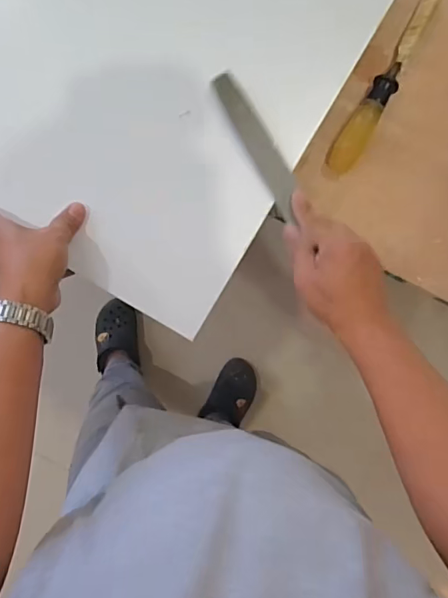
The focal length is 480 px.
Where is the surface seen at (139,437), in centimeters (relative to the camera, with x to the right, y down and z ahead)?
(-8.8, 14.3, 49.9)

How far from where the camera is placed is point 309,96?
1.864 ft

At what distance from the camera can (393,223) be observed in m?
0.548

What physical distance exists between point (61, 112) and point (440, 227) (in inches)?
17.17

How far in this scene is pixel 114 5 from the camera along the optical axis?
1.638ft

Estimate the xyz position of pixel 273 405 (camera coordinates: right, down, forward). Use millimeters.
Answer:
(128, 277, 1280)

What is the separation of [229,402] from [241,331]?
19.1cm

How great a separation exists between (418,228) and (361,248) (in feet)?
0.417

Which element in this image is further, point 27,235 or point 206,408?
point 206,408

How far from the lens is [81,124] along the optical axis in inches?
19.70

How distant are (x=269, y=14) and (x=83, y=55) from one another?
0.714 ft

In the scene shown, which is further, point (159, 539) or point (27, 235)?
point (27, 235)

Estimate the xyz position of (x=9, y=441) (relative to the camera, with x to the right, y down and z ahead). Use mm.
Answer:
(-160, 106, 352)

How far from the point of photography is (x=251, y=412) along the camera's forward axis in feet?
4.218

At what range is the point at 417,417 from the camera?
39.8 cm

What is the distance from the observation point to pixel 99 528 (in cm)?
33.4

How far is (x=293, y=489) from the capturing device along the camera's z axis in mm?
347

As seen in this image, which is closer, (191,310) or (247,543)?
(247,543)

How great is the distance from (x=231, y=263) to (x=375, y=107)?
0.235 meters

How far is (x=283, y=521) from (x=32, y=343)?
23.3cm

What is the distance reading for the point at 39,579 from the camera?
286mm

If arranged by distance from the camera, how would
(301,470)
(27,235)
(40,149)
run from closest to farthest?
(301,470)
(27,235)
(40,149)

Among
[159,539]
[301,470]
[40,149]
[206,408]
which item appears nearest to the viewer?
[159,539]
